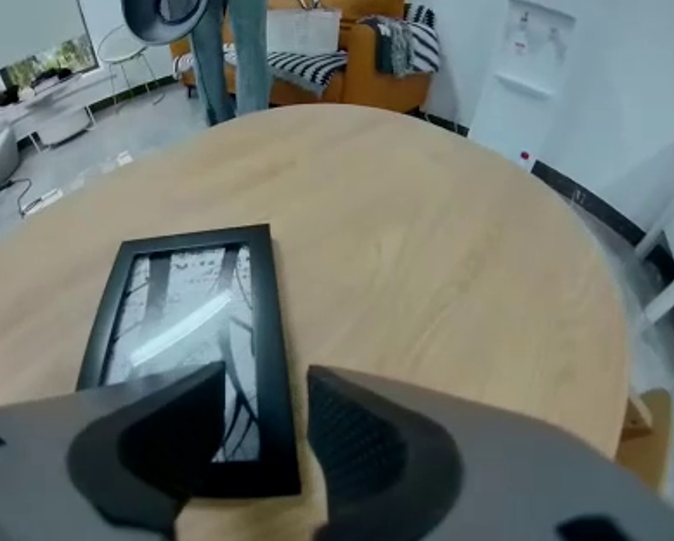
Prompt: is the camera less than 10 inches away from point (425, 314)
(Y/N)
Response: Y

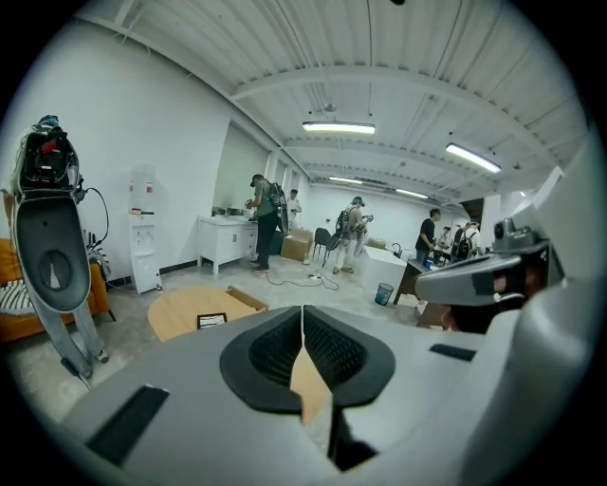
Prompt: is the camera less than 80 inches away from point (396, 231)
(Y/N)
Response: N

